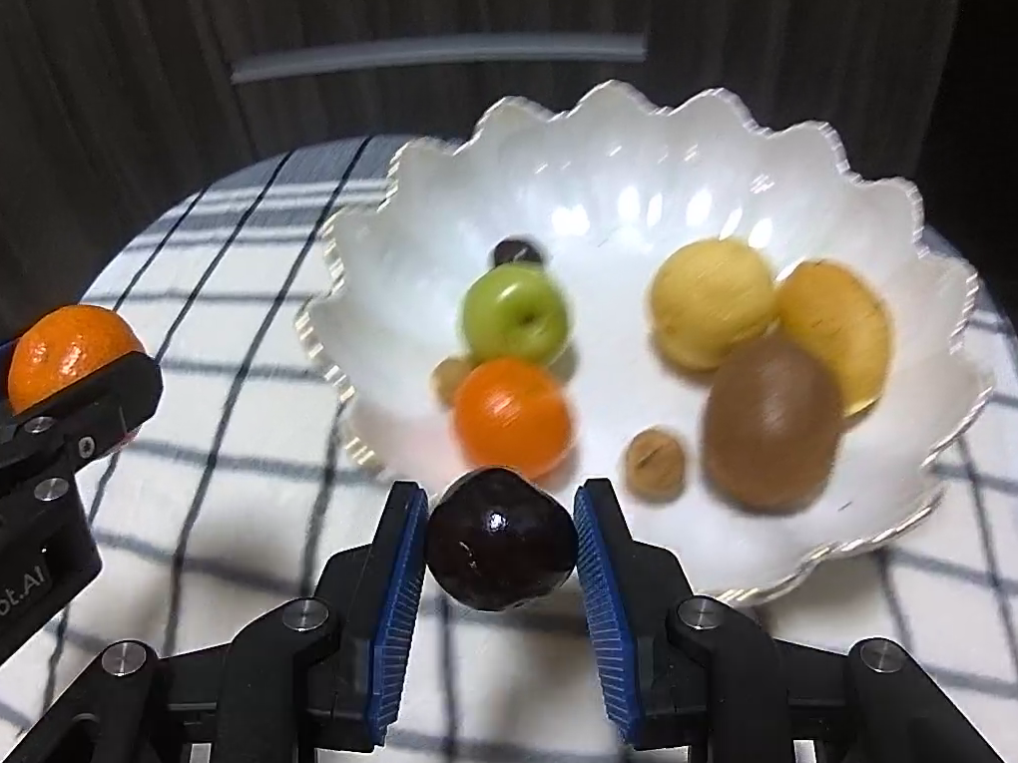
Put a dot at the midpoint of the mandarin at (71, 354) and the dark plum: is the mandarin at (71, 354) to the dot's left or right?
left
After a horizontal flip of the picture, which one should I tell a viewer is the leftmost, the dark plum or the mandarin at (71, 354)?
the dark plum
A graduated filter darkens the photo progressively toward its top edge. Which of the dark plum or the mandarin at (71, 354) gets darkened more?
the mandarin
